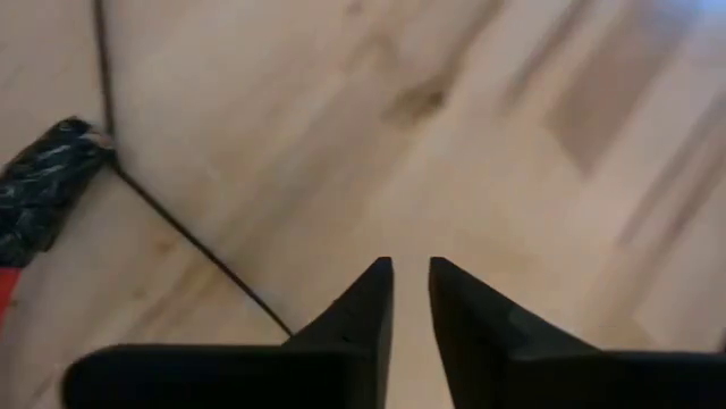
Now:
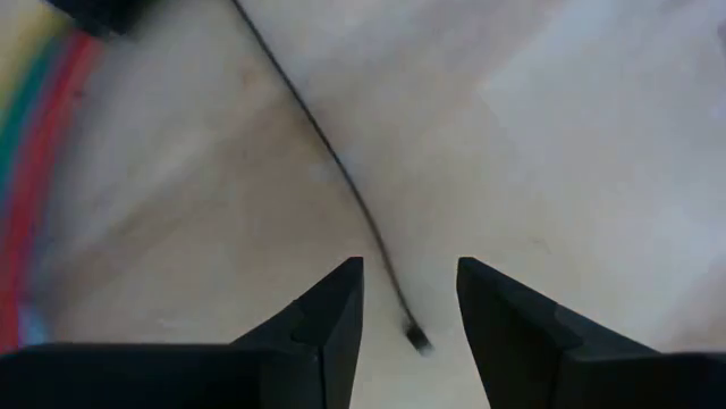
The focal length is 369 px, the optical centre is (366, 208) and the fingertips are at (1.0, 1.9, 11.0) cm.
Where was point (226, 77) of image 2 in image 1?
[143, 253]
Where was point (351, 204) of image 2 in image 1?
[273, 327]
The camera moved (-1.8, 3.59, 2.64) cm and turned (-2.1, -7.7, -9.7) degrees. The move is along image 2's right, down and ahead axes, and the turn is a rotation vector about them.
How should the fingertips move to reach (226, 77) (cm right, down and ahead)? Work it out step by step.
Same point in image 1: (143, 253)
Lens distortion: small
Corrected for the turn = (143, 253) rotated by (2.1, 7.7, 9.7) degrees = (203, 205)
Parallax in y = 205 − 77 = 128 px
Pixels from centre = 205 − 208 = -3 px
Depth = (focal length × move down − pixels from centre × move ahead) ÷ parallax = (369 × 3.59 − (-3) × 2.64) ÷ 128 = (1324.71 − (-7.92)) ÷ 128 = 1332.63 ÷ 128 = 10.4 cm
Right of the camera = (x − centre x) × depth ÷ focal length = (226 − 366) × 10.4 ÷ 369 = -3.9 cm
Down from the camera = (y − centre y) × depth ÷ focal length = (77 − 208) × 10.4 ÷ 369 = -3.7 cm
Offset = (right, down, depth) − fingertips = (-3.9, -3.7, 10.4) − (1.0, 1.9, 11.0) = (-4.9, -5.6, -0.6) cm
If I closed now, would that point be between the fingertips? no
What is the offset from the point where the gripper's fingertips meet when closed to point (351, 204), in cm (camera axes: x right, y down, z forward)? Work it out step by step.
Same point in image 1: (273, 327)
Lens distortion: small
Corrected for the turn = (273, 327) rotated by (2.1, 7.7, 9.7) degrees = (308, 297)
Parallax in y = 297 − 204 = 93 px
Pixels from centre = 297 − 208 = 89 px
Depth = (focal length × move down − pixels from centre × move ahead) ÷ parallax = (369 × 3.59 − 89 × 2.64) ÷ 93 = (1324.71 − 234.96) ÷ 93 = 1089.75 ÷ 93 = 11.7 cm
Right of the camera = (x − centre x) × depth ÷ focal length = (351 − 366) × 11.7 ÷ 369 = -0.5 cm
Down from the camera = (y − centre y) × depth ÷ focal length = (204 − 208) × 11.7 ÷ 369 = -0.1 cm
Offset = (right, down, depth) − fingertips = (-0.5, -0.1, 11.7) − (1.0, 1.9, 11.0) = (-1.5, -2.0, 0.7) cm
If I closed now, would that point be between the fingertips? maybe
